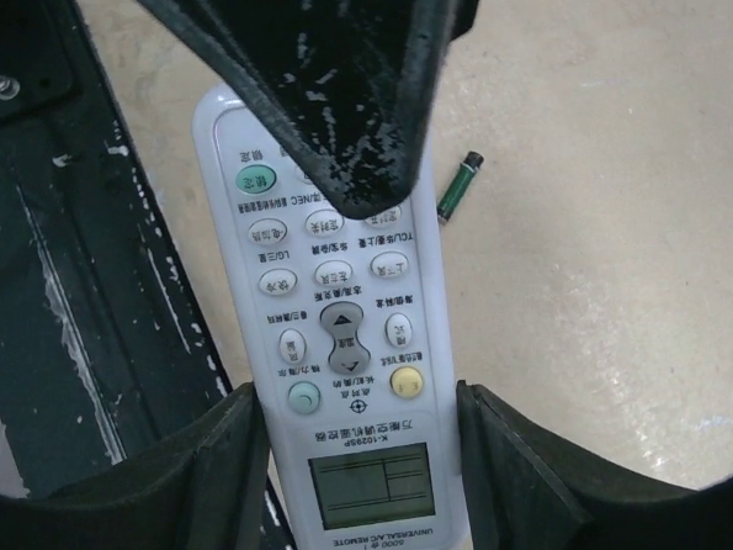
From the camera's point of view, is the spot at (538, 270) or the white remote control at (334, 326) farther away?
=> the spot at (538, 270)
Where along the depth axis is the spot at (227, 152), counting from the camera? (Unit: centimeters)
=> about 11.1 cm
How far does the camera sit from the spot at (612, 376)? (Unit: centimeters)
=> about 29.2 cm
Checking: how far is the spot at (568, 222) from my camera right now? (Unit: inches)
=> about 12.0 in
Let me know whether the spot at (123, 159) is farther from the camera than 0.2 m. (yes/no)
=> yes
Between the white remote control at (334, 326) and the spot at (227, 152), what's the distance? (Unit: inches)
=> about 1.7 in
